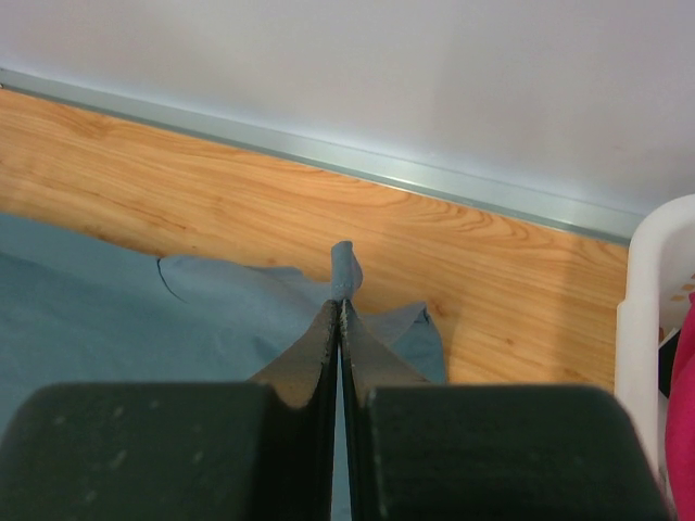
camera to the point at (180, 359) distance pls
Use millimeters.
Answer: 359 mm
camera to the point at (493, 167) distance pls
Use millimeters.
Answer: 334 mm
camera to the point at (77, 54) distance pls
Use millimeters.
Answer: 434 mm
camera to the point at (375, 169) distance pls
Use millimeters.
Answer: 378 mm
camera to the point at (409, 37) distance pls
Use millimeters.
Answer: 239 mm
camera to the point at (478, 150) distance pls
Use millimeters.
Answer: 320 mm
